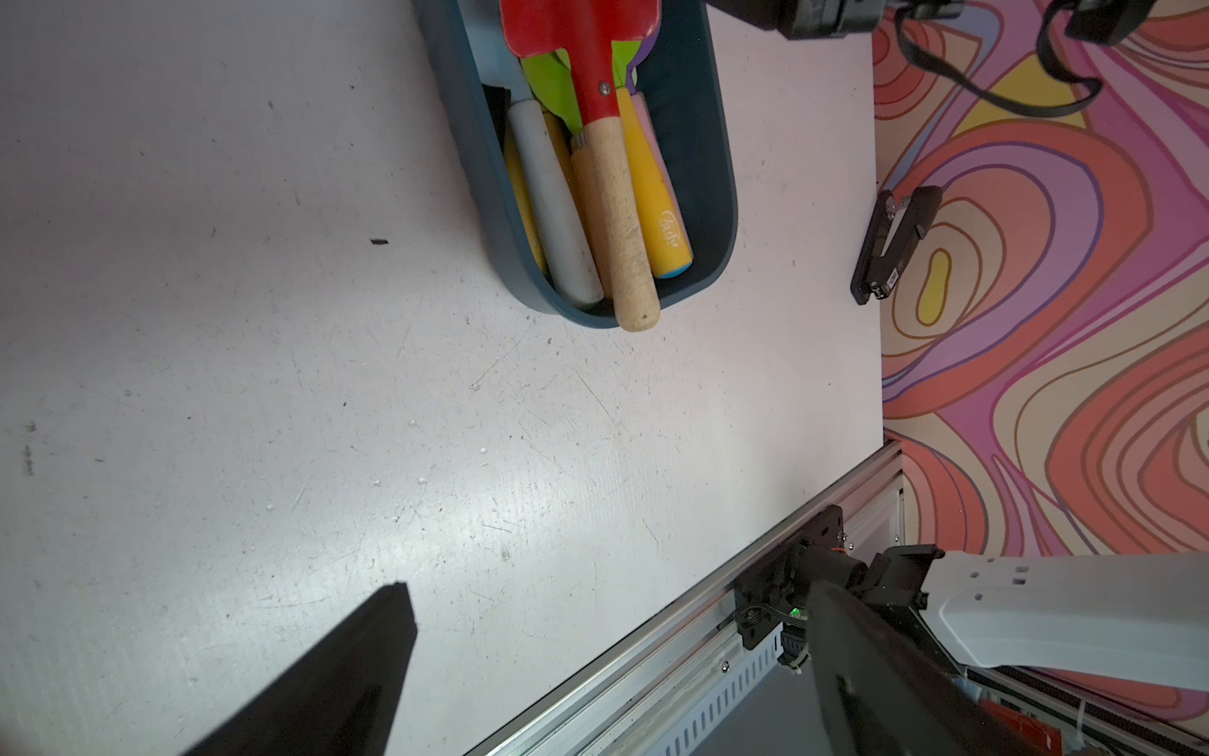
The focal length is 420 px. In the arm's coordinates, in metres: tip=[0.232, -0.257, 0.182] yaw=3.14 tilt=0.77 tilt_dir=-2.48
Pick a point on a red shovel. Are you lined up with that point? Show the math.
Red shovel: pixel (543, 24)
Going straight down, the gripper lands at: (418, 465)
Gap right in the picture ≈ 0.030 m
Gap up in the picture ≈ 0.182 m
Picture right, in the arm's axes = (cos(yaw), sin(yaw)) = (cos(3.14), sin(3.14)) = (-1.000, 0.002)
Picture up, in the arm's axes = (-sin(yaw), cos(yaw)) = (-0.002, -1.000)
Move = gap right · picture right + gap up · picture up = 0.030 · (-1.000, 0.002) + 0.182 · (-0.002, -1.000) = (-0.030, -0.182) m
Goal = tip + move = (0.232, -0.257) + (-0.030, -0.182) = (0.202, -0.439) m
Distance to move = √((-0.030)² + (-0.182)²) = 0.184 m
Lined up (within 0.02 m)? 0.184 ≥ 0.02, so no
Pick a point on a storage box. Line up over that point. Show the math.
Storage box: pixel (677, 74)
Going straight down, the gripper lands at: (418, 465)
Gap right in the picture ≈ 0.154 m
Gap up in the picture ≈ 0.230 m
Picture right, in the arm's axes = (cos(yaw), sin(yaw)) = (cos(3.14), sin(3.14)) = (-1.000, 0.002)
Picture up, in the arm's axes = (-sin(yaw), cos(yaw)) = (-0.002, -1.000)
Move = gap right · picture right + gap up · picture up = 0.154 · (-1.000, 0.002) + 0.230 · (-0.002, -1.000) = (-0.154, -0.230) m
Goal = tip + move = (0.232, -0.257) + (-0.154, -0.230) = (0.078, -0.487) m
Distance to move = √((-0.154)² + (-0.230)²) = 0.277 m
Lined up to begin with (within 0.02 m)? 0.277 ≥ 0.02, so no
